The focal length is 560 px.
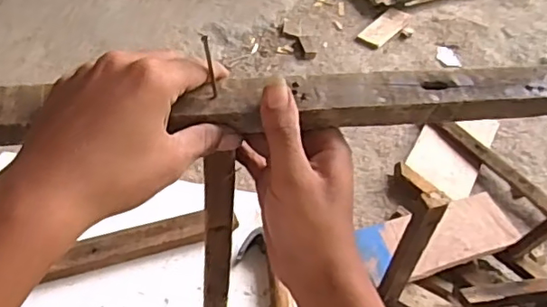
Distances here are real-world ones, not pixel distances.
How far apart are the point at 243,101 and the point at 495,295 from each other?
0.721 meters

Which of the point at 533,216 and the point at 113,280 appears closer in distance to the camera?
the point at 113,280

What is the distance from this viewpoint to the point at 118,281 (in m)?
0.629

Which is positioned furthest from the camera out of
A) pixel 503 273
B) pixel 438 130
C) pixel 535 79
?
pixel 438 130

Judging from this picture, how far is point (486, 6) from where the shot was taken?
154.7 centimetres

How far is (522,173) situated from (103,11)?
3.274 feet

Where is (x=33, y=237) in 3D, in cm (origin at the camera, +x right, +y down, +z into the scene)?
(-10.8, 3.7, 24.5)

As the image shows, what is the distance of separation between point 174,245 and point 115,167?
407mm

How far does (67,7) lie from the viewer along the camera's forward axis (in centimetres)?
128.9

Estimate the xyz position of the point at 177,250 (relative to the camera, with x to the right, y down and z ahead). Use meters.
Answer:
(-0.116, 0.114, 0.664)

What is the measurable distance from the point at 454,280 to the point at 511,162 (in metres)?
0.309

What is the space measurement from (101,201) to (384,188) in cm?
89.0

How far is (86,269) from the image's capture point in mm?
622

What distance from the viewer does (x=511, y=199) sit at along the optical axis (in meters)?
1.125

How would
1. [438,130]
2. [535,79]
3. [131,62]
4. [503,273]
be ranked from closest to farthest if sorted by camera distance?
1. [131,62]
2. [535,79]
3. [503,273]
4. [438,130]

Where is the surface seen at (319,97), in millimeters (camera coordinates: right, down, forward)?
(28, -36, 354)

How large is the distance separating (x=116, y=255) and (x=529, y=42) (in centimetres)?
124.1

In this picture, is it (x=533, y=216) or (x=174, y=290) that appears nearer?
(x=174, y=290)

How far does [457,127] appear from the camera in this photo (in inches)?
47.38

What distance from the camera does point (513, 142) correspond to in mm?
1219

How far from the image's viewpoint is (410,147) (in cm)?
117.7

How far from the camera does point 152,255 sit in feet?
2.144

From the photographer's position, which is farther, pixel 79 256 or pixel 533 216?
pixel 533 216
